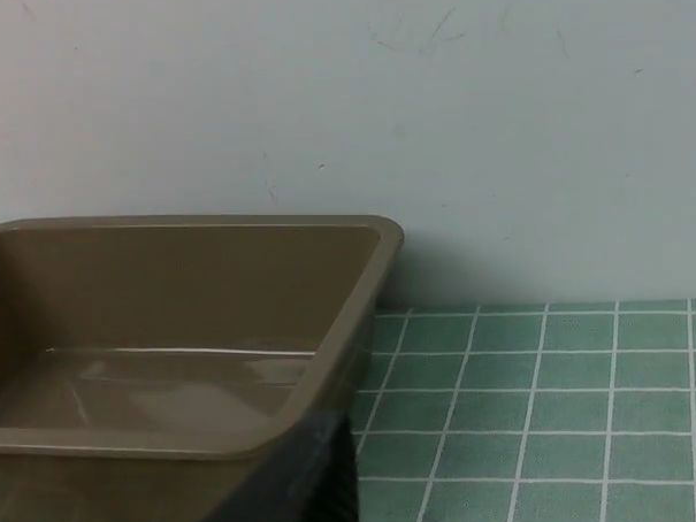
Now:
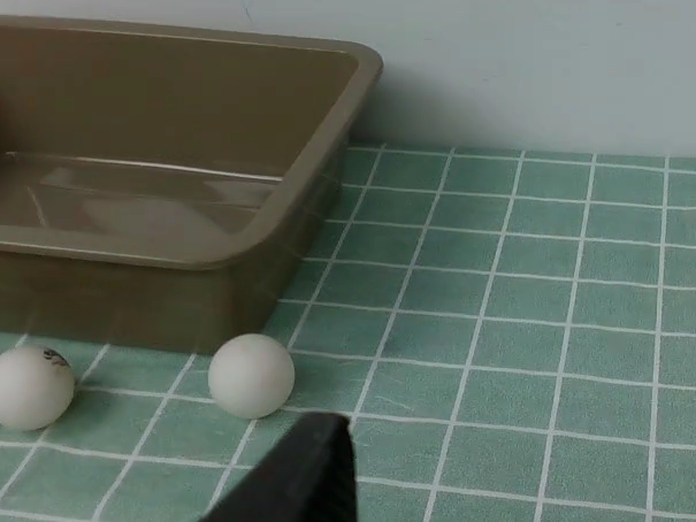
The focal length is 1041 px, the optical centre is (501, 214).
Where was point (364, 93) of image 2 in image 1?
[388, 263]
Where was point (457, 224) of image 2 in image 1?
[487, 385]
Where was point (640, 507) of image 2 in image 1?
out of view
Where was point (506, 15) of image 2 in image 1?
[518, 177]
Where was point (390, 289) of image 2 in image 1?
[425, 457]
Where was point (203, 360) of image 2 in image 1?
out of view
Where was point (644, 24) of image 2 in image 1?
[652, 174]
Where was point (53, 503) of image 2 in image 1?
out of view
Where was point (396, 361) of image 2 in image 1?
out of view
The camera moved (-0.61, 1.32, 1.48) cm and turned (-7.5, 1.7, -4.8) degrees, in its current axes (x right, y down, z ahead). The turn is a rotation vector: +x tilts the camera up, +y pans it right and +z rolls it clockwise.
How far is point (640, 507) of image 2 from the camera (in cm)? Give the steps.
Same point in image 1: out of view, so can't triangulate
Depth ≈ 45.9 cm
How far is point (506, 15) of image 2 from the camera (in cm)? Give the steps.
Same point in image 1: (518, 177)
Lens distortion: small
Without the rotation = (518, 177) rotated by (7.5, -1.7, 4.8) degrees = (496, 40)
Parallax in y = 40 - 15 = 25 px
Pixels from centre = 40 - 214 = -174 px
Depth = (focal length * move down - pixels from centre * move ahead) / parallax = (1041 * 1.32 - (-174) * 1.48) / 25 = (1374.12 - (-257.52)) / 25 = 1631.64 / 25 = 65.3 cm
